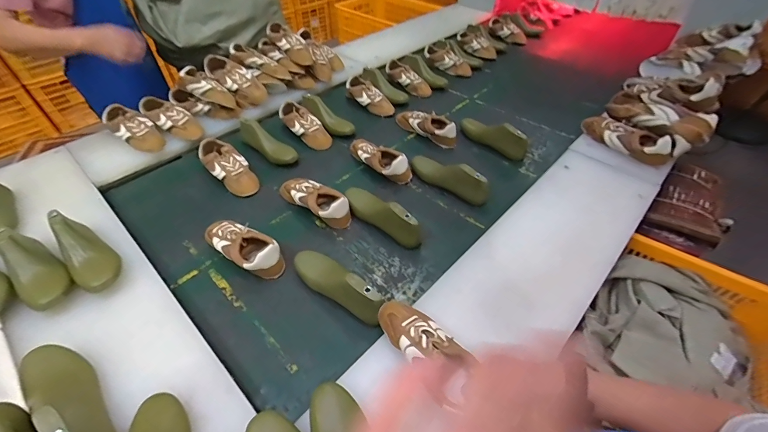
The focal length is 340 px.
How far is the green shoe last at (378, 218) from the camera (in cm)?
82.2
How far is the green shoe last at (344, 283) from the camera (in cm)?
69.3
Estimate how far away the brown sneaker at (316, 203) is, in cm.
87.6
